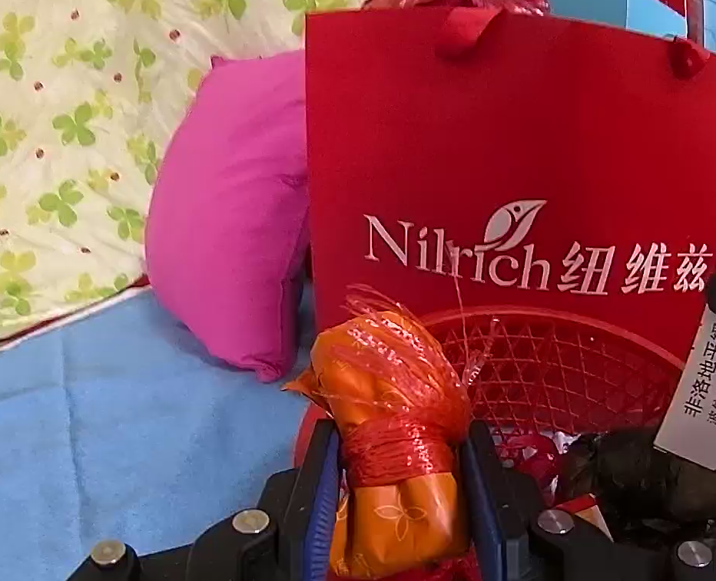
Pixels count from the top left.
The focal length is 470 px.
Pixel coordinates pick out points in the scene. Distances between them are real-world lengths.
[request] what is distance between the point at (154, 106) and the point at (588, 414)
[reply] 84.8 centimetres
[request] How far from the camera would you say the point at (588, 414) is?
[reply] 28.7 centimetres
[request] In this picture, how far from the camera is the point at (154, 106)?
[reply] 77.2 centimetres
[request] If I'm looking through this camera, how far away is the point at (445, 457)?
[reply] 10.1 centimetres
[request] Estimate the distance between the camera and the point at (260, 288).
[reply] 45.9 centimetres
